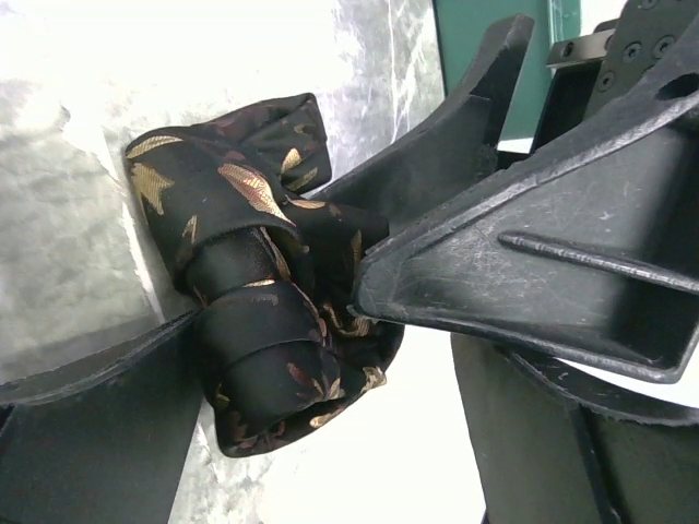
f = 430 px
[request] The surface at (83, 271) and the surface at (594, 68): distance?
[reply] ~18.2cm
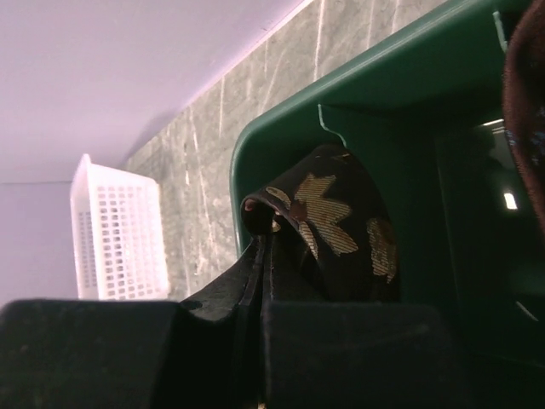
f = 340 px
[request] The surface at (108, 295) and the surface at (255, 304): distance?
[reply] ~44.6cm
